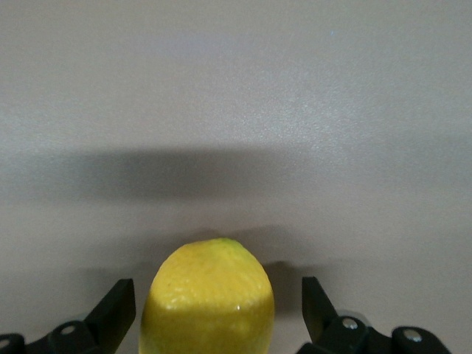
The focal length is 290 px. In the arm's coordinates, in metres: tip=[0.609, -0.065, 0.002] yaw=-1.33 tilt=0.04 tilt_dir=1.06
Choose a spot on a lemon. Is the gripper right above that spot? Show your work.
Lemon: pixel (208, 299)
Spot straight below the gripper: (219, 282)
Gap right in the picture: about -0.001 m
Gap up in the picture: about 0.015 m, ignoring height (the point only appears below the landing spot because of the viewpoint)
Picture right, in the arm's axes = (cos(yaw), sin(yaw)) = (cos(-1.33), sin(-1.33)) = (0.238, -0.971)
Picture up, in the arm's axes = (-sin(yaw), cos(yaw)) = (0.971, 0.238)
Move = gap right * picture right + gap up * picture up = -0.001 * (0.238, -0.971) + 0.015 * (0.971, 0.238) = (0.014, 0.005) m
New position = tip + move = (0.609, -0.065) + (0.014, 0.005) = (0.623, -0.060) m
Distance to move = sqrt(0.014^2 + 0.005^2) = 0.015 m
Lined up (within 0.02 m)? 0.015 < 0.02, so yes
